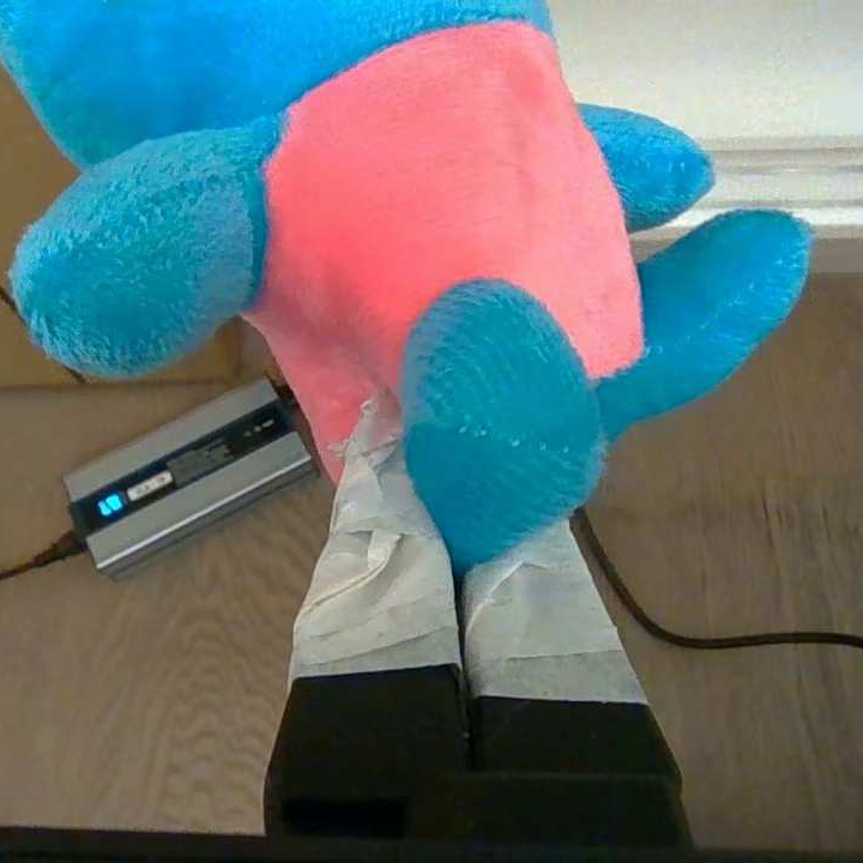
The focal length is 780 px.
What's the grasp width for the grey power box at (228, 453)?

Maybe 101 millimetres.

